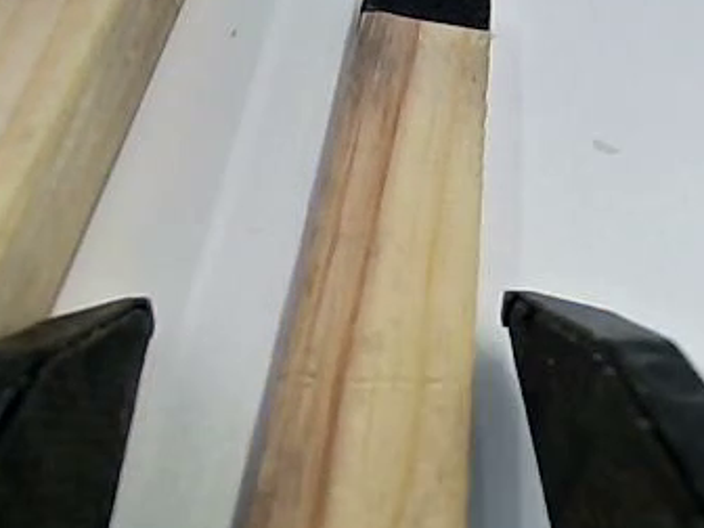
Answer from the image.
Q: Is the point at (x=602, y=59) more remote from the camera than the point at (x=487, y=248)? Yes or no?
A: yes
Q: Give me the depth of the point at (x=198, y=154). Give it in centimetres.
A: around 12.3 centimeters
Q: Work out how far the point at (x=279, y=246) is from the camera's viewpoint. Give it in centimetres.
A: around 11.7 centimeters
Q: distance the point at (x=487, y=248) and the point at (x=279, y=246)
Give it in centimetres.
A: around 3.9 centimeters
